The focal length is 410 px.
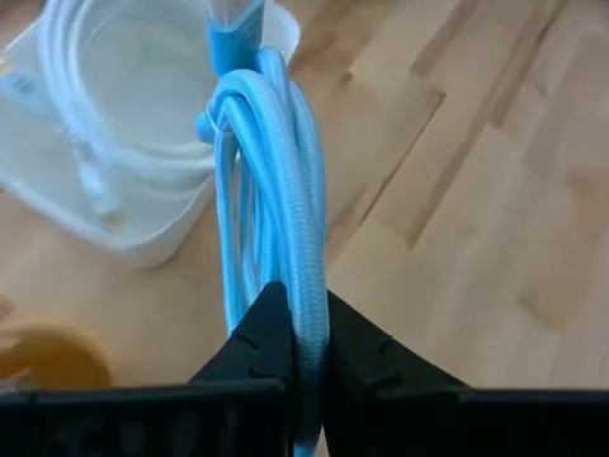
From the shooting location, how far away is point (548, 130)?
16.00 inches

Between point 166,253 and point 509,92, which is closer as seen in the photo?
point 166,253

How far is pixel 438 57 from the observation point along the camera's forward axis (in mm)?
409

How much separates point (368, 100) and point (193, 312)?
0.774 ft

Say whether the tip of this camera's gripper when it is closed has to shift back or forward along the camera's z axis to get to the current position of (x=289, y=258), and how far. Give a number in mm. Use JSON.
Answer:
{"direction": "back", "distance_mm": 23}

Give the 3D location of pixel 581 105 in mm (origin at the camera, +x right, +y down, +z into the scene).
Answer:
(271, -120, 428)

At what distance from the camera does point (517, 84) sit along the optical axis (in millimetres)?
419

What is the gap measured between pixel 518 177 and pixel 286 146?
0.34 meters

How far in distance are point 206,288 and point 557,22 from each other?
1.544 ft

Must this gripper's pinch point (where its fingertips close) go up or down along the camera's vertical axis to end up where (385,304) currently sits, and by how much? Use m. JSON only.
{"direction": "down", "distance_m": 0.035}

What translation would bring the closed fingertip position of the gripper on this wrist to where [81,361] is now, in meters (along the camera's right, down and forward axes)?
(-0.123, 0.053, 0.105)

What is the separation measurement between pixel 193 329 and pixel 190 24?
0.22m

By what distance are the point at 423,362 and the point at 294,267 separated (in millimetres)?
31

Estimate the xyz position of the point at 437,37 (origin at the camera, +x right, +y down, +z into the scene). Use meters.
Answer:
(0.130, -0.189, 0.419)

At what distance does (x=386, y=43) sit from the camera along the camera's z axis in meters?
0.40

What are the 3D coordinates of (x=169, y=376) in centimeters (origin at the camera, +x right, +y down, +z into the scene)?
(-8.6, 9.4, 25.2)

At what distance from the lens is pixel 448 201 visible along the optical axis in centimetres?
35.1

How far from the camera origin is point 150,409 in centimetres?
3.4

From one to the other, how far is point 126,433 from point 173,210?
0.831 feet

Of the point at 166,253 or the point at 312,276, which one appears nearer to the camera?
the point at 312,276

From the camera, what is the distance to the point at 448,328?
0.31m

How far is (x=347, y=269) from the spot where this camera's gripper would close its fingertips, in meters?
0.20

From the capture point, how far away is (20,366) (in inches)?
7.64

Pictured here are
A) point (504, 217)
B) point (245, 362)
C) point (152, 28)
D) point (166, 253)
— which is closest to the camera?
point (245, 362)

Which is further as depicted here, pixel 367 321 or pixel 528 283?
pixel 528 283

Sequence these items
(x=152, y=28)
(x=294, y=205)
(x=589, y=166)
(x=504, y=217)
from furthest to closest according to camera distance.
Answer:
(x=589, y=166) → (x=504, y=217) → (x=152, y=28) → (x=294, y=205)

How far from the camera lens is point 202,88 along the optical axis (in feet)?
1.08
